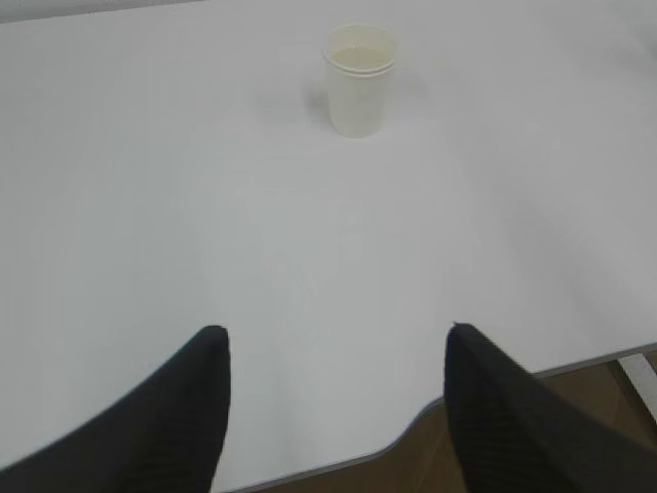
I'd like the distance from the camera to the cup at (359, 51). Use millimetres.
494 mm
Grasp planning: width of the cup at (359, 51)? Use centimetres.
5.7 cm
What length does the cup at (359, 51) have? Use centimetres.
10.5 cm
